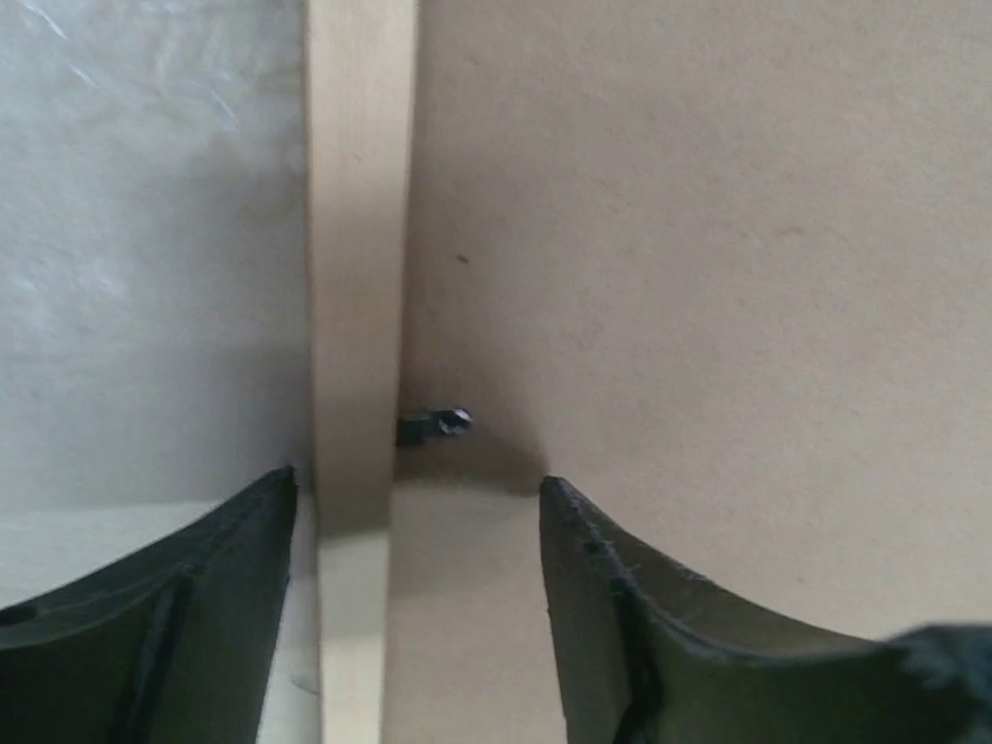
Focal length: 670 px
What's the depth to the wooden strip? about 10.4 cm
